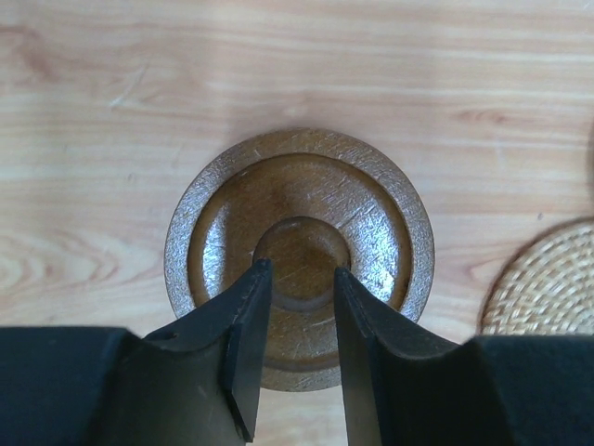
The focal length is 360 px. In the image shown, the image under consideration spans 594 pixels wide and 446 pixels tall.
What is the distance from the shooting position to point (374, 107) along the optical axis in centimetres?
14.9

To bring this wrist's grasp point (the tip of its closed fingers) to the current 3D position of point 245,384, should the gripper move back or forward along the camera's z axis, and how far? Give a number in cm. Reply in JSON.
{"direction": "back", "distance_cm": 5.8}

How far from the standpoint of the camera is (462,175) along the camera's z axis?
0.153 meters

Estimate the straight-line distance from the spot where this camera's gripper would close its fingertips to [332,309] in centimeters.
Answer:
2.3

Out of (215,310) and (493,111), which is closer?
(215,310)

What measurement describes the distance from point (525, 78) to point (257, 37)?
114 millimetres

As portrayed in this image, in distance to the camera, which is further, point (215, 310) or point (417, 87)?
point (417, 87)

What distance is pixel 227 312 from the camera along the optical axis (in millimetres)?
91

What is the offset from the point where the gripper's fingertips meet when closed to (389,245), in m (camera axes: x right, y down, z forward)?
(0.037, -0.010, 0.003)

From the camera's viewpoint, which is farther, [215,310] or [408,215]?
[408,215]

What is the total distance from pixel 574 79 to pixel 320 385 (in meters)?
0.172

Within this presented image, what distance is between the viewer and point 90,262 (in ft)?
0.489

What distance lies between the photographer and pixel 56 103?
0.139 m

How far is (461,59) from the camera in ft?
0.488

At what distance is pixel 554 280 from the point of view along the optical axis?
0.162 meters

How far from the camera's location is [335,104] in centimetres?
14.8

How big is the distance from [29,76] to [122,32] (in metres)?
0.039

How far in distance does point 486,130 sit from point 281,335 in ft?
0.406

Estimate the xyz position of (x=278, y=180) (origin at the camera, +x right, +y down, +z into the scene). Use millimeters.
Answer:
(-10, -18, 146)

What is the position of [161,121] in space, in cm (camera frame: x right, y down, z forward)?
(-5.6, -4.2, 14.3)

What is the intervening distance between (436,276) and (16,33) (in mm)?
192

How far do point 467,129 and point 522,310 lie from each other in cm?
8.6

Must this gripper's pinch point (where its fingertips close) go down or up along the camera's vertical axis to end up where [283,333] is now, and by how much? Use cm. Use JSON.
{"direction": "down", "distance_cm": 2.7}

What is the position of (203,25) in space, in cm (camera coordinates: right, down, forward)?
(-3.8, -7.7, 13.9)

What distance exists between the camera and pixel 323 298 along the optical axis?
0.505ft
